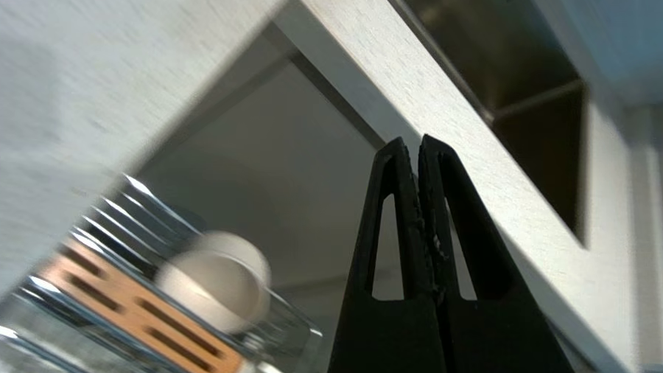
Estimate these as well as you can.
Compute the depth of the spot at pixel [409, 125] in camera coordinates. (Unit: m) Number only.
0.474

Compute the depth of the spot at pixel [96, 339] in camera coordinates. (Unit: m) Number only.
0.523

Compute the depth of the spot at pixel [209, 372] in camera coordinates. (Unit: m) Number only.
0.551

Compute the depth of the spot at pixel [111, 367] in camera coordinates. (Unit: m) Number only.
0.542

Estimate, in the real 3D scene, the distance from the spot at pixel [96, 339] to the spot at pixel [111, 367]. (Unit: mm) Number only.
42

